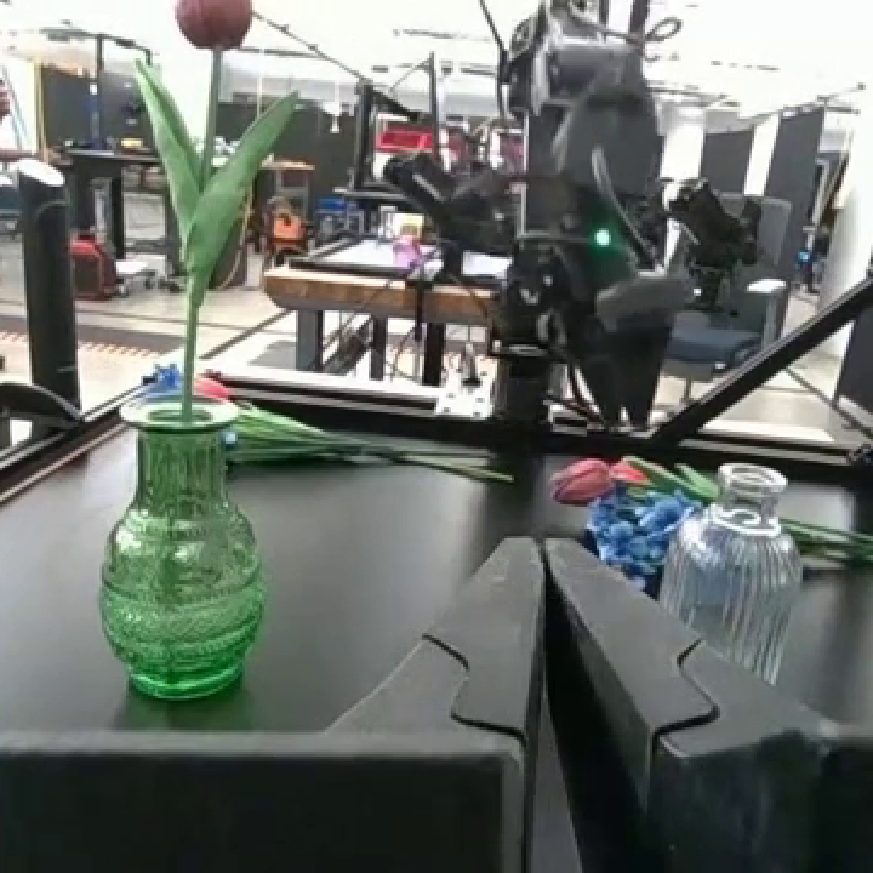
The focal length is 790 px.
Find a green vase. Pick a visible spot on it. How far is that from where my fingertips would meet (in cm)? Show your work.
Where the fingertips would meet: at (548, 580), depth: about 11.0 cm
Green vase: at (183, 597), depth: about 34.6 cm
Ahead = object depth - fingertip depth = 34.6 - 11.0 = 23.6 cm
Right of the fingertips: about -13.9 cm
Down from the fingertips: about 4.9 cm
Total distance = sqrt(ahead^2 + right^2 + down^2) = sqrt(23.6^2 + (-13.9)^2 + 4.9^2) = 27.8 cm
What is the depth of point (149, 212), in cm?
538.7
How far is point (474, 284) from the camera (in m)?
1.818
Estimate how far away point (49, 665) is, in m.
0.386
